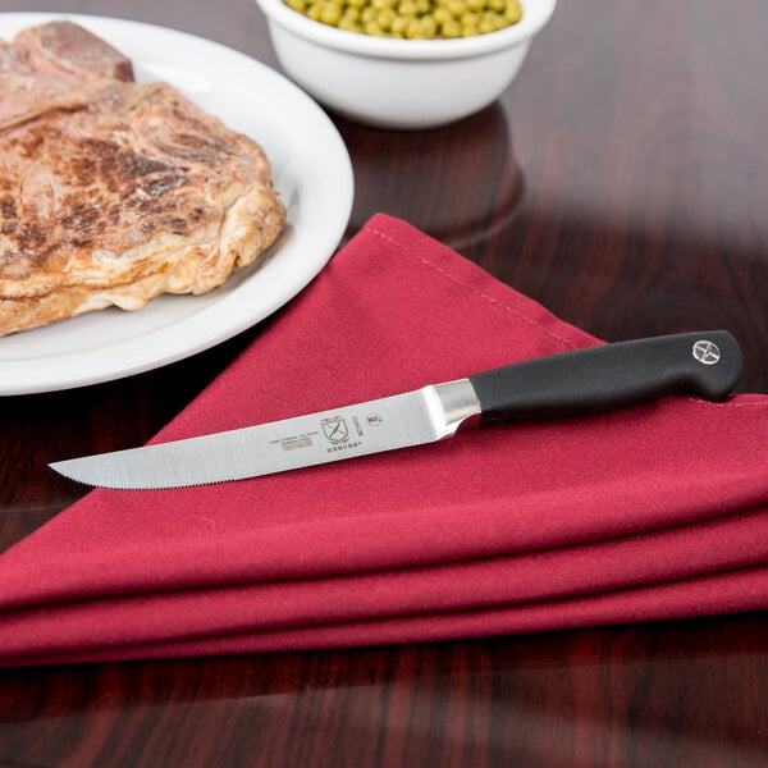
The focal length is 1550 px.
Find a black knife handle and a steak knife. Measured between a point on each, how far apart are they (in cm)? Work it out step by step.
Black knife handle: pixel (611, 376), depth: about 53.9 cm
Steak knife: pixel (434, 412), depth: about 52.9 cm
Gap across the image: about 6.3 cm
Depth gap = 53.9 - 52.9 = 1.0 cm
Distance = sqrt(gap across the image^2 + depth gap^2) = sqrt(6.3^2 + 1.0^2) = 6.4 cm
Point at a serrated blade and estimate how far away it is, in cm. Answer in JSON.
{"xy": [280, 442], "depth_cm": 52.2}
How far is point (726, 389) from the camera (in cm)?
54.9
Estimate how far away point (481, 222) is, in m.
0.693
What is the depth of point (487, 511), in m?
0.491
